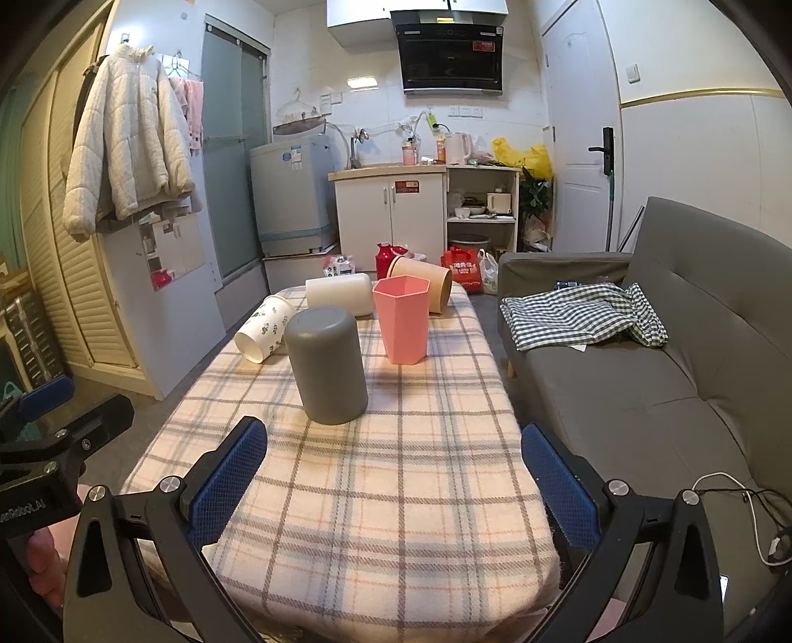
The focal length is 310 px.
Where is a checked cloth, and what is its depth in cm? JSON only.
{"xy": [581, 313], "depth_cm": 79.5}
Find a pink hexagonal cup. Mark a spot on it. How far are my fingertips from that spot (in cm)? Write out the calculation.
Where the fingertips would meet: pixel (398, 416), depth ≈ 12.9 cm
Pink hexagonal cup: pixel (400, 298), depth ≈ 32.2 cm
Ahead = object depth − fingertip depth = 32.2 − 12.9 = 19.3 cm
Right of the fingertips ≈ 0.3 cm
Down from the fingertips ≈ -7.3 cm
Straight-line distance = √(ahead² + right² + down²) = √(19.3² + 0.3² + (-7.3)²) = 20.6 cm
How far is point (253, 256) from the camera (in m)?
1.922
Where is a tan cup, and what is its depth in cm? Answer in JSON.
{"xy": [438, 275], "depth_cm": 45.4}
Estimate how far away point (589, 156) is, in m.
1.229
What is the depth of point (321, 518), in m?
0.198
